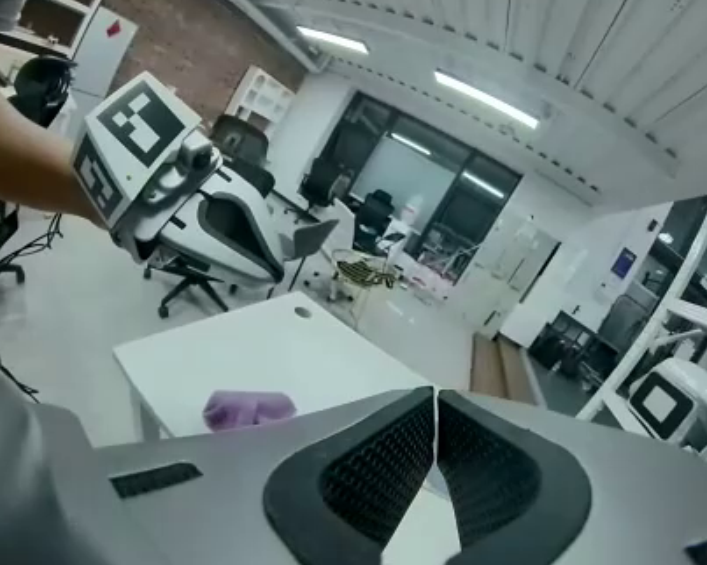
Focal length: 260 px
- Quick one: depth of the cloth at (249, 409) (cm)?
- Relative to the camera, the cloth at (249, 409) sits at a depth of 44.8 cm.
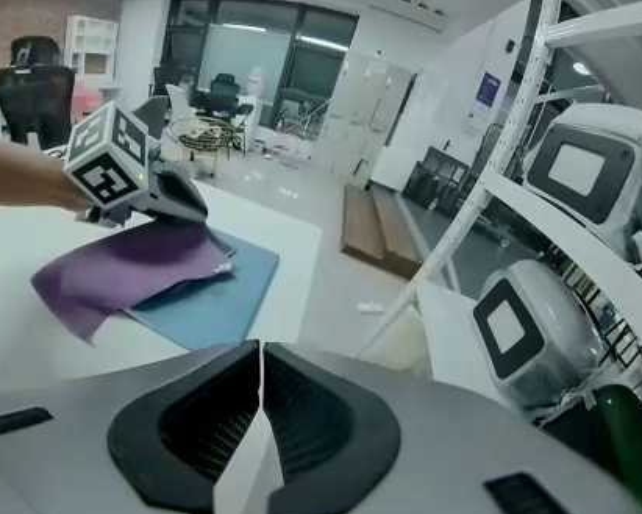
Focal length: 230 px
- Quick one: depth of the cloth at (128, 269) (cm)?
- Relative to the camera, the cloth at (128, 269) sits at a depth of 22.8 cm.
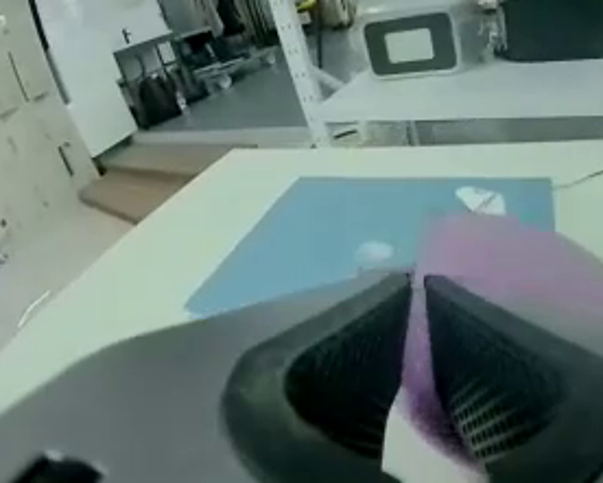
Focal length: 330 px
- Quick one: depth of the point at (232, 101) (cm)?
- Relative to the camera, the point at (232, 101) sits at a depth of 277.5 cm.
